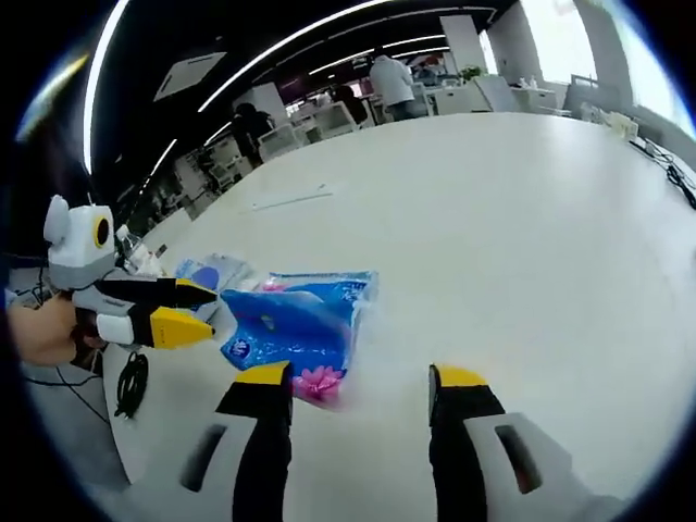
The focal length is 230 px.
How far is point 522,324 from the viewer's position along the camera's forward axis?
11.8 centimetres

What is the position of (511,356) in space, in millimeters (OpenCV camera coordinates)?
(91, 54, 108)

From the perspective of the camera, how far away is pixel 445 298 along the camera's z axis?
157mm

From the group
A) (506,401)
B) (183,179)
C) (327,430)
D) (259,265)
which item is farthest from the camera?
(183,179)

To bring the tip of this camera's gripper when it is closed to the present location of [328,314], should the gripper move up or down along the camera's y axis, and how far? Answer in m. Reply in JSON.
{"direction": "up", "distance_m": 0.023}

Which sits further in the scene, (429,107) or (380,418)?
(429,107)

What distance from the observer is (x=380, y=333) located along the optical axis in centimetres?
15.5

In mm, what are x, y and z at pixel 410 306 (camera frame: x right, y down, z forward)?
(38, 29, 163)

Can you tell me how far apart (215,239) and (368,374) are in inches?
18.12

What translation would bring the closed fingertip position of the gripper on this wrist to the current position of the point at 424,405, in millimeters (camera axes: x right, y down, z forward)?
(26, 23, -19)

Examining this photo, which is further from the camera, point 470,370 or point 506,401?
point 470,370

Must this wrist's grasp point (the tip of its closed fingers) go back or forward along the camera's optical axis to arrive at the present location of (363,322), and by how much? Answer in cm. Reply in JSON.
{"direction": "forward", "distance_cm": 3.8}

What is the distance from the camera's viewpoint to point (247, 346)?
17.5 centimetres

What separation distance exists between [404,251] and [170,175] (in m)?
6.264

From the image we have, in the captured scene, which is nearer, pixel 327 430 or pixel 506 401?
pixel 506 401

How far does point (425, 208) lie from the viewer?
24.9 centimetres

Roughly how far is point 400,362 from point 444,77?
555.4 centimetres

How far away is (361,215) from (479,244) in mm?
149

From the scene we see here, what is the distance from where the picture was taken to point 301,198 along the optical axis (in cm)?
40.5

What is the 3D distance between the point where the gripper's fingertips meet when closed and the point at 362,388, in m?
0.023

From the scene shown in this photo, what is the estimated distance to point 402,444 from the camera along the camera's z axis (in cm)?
9.5

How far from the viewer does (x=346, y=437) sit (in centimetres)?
10.6

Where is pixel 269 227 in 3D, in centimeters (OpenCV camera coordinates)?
(-15.0, -6.3, 36.2)

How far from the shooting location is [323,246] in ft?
0.850

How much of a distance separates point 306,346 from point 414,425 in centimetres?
9.2

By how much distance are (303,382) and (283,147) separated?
291.6cm

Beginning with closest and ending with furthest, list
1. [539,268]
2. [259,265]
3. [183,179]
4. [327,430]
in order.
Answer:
[327,430] < [539,268] < [259,265] < [183,179]
